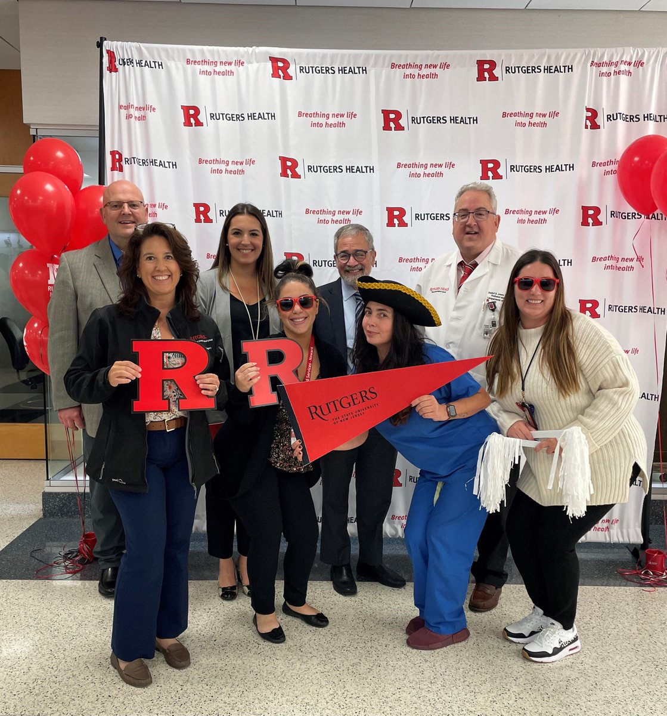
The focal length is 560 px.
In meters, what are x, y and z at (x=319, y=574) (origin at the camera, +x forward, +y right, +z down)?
(3.17, -0.08, 1.22)

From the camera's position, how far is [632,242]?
3430 mm

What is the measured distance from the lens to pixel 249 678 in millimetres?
2246

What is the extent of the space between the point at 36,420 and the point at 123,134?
321 cm

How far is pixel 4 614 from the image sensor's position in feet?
8.84

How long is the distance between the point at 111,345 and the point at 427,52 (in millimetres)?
2667

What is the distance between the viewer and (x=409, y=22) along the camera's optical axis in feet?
13.7

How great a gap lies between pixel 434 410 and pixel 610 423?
66cm

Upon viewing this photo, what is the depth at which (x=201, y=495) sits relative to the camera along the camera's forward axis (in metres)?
3.61

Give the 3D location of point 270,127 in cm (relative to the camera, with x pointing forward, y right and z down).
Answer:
(344, -39, -141)

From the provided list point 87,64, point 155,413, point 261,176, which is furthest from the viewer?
point 87,64

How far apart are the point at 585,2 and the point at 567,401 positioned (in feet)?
11.1

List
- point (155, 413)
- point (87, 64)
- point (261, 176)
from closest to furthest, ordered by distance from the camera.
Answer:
point (155, 413)
point (261, 176)
point (87, 64)

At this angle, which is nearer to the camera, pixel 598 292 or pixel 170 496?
pixel 170 496

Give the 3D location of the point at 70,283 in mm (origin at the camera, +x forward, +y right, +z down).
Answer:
(2736, -1281, -364)

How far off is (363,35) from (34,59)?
240cm

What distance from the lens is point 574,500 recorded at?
2.15 metres

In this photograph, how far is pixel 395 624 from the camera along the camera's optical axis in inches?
105

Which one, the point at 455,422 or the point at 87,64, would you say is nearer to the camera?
the point at 455,422

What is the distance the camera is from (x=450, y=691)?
2188 millimetres

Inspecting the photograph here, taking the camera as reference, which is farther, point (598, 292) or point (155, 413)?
point (598, 292)

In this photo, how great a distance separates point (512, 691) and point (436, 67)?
10.9 ft

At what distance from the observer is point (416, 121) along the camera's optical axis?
3457 millimetres
